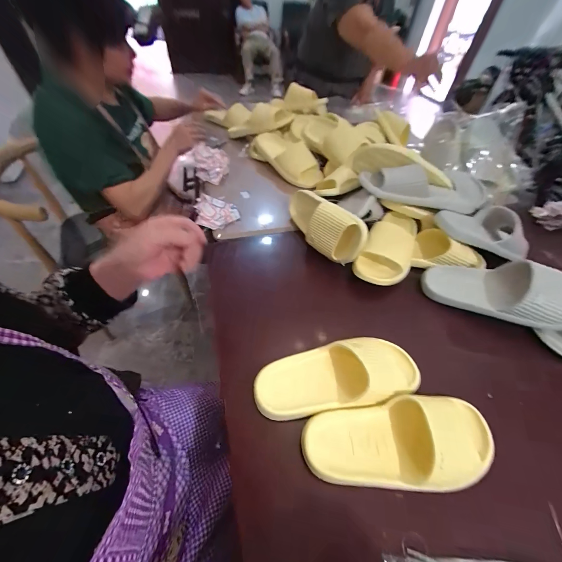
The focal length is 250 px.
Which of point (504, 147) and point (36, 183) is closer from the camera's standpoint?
point (504, 147)

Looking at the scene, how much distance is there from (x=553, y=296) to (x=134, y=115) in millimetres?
1138

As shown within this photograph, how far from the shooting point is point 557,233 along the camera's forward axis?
73.8cm

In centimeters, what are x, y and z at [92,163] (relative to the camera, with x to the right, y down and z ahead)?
(-51.9, -32.3, 69.4)

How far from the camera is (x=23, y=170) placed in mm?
1093

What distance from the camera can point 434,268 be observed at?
552 mm

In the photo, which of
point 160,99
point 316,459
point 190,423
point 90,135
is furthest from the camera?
point 160,99

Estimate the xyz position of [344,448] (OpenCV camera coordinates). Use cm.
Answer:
(8.4, 22.1, 33.3)

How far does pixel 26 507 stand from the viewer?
0.160m

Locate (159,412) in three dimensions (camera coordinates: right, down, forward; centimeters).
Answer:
(-24.1, 26.2, 50.1)

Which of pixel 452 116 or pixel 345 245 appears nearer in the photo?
pixel 345 245

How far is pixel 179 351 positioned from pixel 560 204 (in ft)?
4.819

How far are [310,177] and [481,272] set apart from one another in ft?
1.685

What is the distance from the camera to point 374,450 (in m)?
0.334

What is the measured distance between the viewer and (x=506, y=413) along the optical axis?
44.2cm

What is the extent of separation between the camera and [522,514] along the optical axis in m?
0.401

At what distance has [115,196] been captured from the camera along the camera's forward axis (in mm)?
720

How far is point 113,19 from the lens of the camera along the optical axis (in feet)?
1.820

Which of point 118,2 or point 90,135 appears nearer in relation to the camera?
point 118,2

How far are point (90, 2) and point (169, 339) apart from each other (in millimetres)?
1132

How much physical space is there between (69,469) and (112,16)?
2.721ft

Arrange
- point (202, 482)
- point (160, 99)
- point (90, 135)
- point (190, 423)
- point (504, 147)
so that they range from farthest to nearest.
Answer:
point (160, 99)
point (504, 147)
point (90, 135)
point (190, 423)
point (202, 482)

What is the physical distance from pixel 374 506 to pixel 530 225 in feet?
2.839
